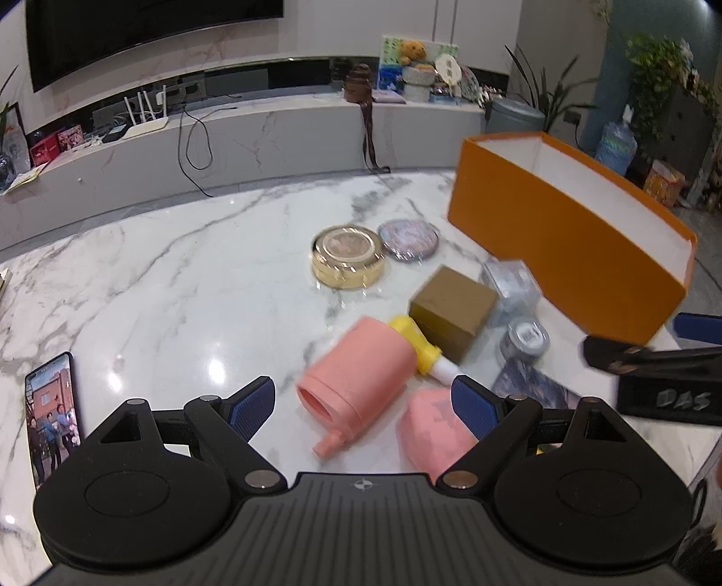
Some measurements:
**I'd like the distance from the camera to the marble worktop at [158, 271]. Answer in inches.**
13.3 inches.

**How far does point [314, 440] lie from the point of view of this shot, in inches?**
I'd estimate 8.9 inches.

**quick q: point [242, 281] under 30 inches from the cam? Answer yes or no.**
yes

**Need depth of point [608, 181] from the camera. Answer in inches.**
It's 14.7 inches away.

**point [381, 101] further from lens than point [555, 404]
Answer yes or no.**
yes

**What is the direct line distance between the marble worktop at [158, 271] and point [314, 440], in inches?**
About 10.5 inches, straight-line.

